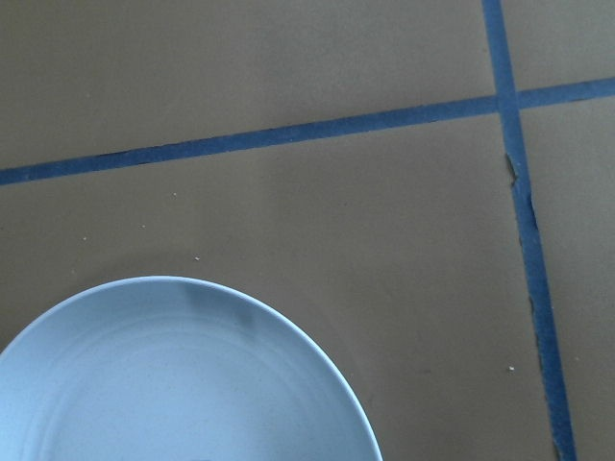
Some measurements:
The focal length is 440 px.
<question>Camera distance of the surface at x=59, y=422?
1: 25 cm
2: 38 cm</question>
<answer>1</answer>
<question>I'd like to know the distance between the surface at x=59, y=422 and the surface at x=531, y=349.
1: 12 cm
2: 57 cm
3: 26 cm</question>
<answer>3</answer>
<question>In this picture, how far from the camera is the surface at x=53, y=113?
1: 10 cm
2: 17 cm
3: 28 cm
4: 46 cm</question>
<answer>3</answer>
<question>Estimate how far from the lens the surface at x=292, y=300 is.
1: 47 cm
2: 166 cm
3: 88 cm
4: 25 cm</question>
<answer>4</answer>
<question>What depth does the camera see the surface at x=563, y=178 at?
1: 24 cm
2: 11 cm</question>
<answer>1</answer>
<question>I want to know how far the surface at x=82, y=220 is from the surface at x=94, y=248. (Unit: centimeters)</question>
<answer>2 cm</answer>
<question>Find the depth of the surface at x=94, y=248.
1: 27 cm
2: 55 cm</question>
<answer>1</answer>
